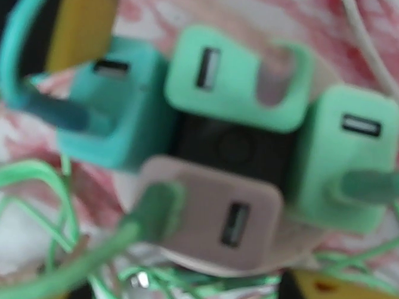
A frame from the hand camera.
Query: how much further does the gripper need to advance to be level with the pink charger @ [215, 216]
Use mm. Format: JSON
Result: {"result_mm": 16}
